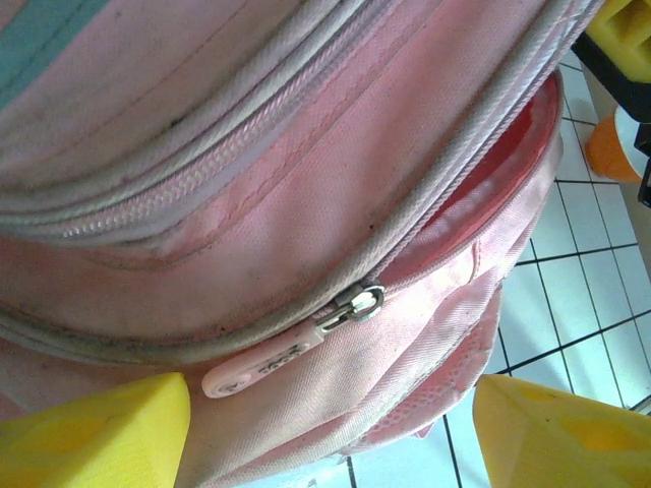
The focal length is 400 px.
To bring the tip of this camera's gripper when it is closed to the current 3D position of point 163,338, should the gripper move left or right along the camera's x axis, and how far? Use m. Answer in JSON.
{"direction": "left", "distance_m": 0.037}

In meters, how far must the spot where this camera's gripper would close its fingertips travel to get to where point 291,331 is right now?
0.02

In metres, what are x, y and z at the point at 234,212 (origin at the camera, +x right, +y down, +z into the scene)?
(-0.018, -0.007, 0.082)

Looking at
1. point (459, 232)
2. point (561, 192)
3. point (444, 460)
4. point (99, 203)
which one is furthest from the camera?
point (561, 192)

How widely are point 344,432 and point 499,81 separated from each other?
0.295ft

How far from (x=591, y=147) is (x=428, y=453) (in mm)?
513

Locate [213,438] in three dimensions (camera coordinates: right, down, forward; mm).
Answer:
(-25, 44, 91)

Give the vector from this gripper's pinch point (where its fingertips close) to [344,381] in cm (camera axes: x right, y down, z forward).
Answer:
(0.4, -0.2, 0.2)

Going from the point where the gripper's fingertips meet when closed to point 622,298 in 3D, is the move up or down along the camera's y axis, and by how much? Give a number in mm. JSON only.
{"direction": "down", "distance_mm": 38}

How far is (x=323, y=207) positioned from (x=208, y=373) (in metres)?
0.04

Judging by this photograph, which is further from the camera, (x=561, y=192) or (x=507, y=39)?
(x=561, y=192)

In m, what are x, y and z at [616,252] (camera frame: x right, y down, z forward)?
(0.425, 0.009, 0.577)

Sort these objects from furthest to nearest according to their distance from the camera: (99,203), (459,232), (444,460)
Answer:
(444,460), (459,232), (99,203)

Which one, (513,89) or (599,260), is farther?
(599,260)

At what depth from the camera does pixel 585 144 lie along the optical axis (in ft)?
1.97

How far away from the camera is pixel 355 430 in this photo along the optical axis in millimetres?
106

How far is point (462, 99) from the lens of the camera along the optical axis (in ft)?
0.27

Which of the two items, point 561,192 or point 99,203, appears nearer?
point 99,203

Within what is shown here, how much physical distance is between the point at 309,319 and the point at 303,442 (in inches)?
1.43

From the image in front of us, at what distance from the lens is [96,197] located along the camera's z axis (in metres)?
0.07

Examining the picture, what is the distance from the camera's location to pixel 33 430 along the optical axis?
0.215 ft

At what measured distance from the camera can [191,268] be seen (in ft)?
0.28

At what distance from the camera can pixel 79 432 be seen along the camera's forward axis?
0.07 meters

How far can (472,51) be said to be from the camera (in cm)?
8.1

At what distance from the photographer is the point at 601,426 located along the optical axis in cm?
7.1

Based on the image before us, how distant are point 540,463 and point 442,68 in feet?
0.25

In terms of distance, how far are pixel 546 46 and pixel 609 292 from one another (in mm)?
577
